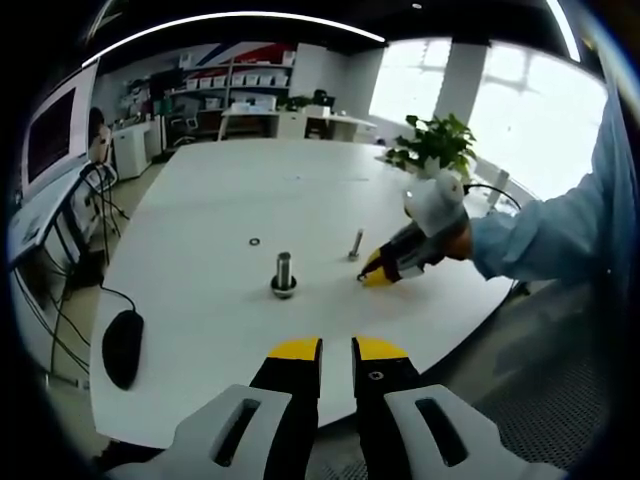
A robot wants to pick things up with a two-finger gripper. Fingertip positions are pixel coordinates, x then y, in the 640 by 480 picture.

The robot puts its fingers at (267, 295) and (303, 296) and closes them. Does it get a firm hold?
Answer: No

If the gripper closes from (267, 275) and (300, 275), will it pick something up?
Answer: Yes

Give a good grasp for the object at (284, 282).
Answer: [[269, 271], [299, 275]]

